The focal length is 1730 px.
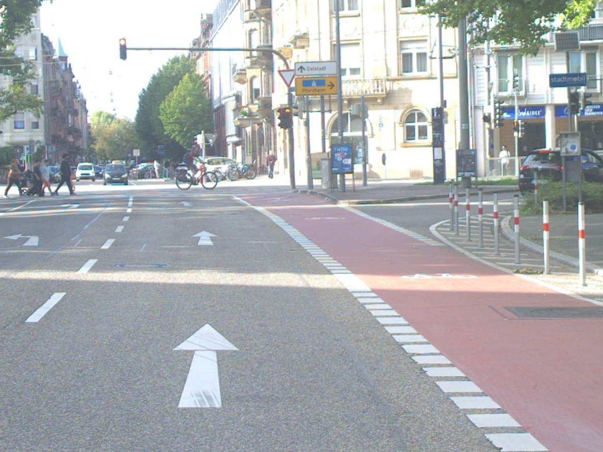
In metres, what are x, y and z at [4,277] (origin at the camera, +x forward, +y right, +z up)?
(20.60, -3.54, -0.61)

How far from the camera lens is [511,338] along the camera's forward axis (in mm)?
14061

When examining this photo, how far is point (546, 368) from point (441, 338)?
6.54ft

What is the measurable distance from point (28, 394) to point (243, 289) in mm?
8271

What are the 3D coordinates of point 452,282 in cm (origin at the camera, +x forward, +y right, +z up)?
(2021, 176, -65)

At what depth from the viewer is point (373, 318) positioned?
15.7 meters

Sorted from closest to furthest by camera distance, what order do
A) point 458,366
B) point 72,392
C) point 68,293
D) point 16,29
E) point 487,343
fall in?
point 72,392
point 458,366
point 487,343
point 68,293
point 16,29

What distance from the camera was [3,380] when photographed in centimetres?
1136

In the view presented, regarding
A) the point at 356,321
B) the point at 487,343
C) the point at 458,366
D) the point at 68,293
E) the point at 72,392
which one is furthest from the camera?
the point at 68,293

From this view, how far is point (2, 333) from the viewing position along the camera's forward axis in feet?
47.2

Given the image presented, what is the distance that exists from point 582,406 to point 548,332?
4031mm

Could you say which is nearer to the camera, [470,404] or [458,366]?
[470,404]

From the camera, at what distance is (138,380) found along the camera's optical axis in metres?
11.4

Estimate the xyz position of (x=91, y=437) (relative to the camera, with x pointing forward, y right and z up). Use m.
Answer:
(9.21, -1.11, -1.12)

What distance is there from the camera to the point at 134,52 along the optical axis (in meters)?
67.9

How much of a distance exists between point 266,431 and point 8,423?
147 centimetres

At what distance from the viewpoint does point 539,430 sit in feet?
31.3

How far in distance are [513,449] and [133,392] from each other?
118 inches

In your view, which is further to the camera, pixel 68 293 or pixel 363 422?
pixel 68 293

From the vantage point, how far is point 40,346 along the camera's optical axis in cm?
1350

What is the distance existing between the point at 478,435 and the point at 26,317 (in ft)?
24.3

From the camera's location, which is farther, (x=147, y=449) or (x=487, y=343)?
(x=487, y=343)

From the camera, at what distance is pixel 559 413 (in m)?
10.1
